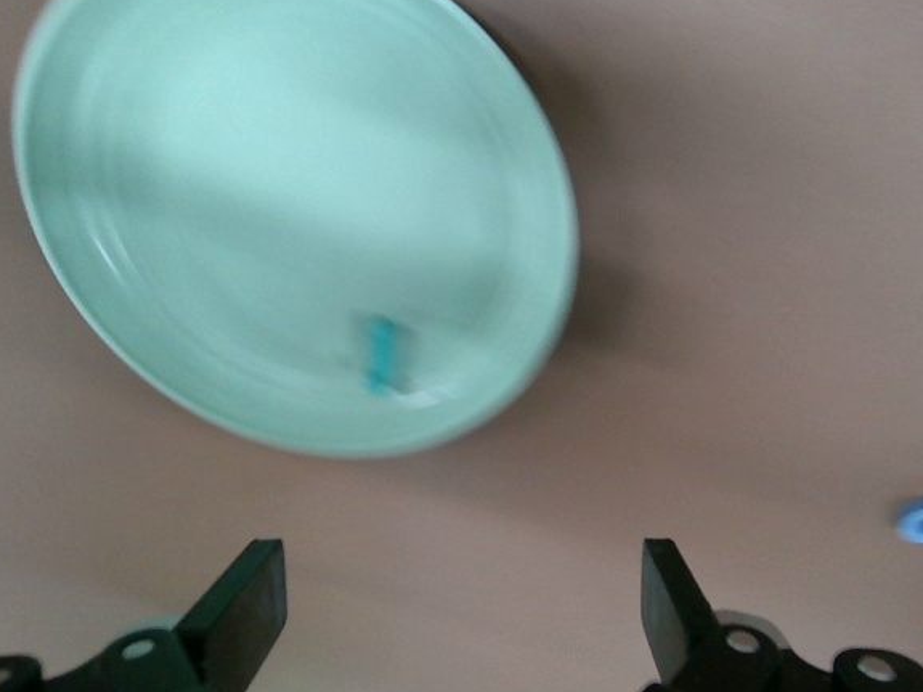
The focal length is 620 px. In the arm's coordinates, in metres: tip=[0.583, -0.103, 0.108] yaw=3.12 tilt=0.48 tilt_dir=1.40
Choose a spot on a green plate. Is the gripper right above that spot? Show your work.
Green plate: pixel (294, 175)
Where the gripper would land: (497, 332)
Offset right in the picture ≈ -0.076 m
Offset up in the picture ≈ 0.062 m
Picture right, in the arm's axes = (cos(yaw), sin(yaw)) = (cos(3.12), sin(3.12)) = (-1.000, 0.022)
Picture up, in the arm's axes = (-sin(yaw), cos(yaw)) = (-0.022, -1.000)
Move = offset right × picture right + offset up × picture up = -0.076 × (-1.000, 0.022) + 0.062 × (-0.022, -1.000) = (0.075, -0.064) m
Goal = tip + move = (0.583, -0.103) + (0.075, -0.064) = (0.658, -0.167) m
Length of the move = √(0.075² + (-0.064)²) = 0.099 m
Lined up (within 0.02 m)? 0.099 ≥ 0.02, so no
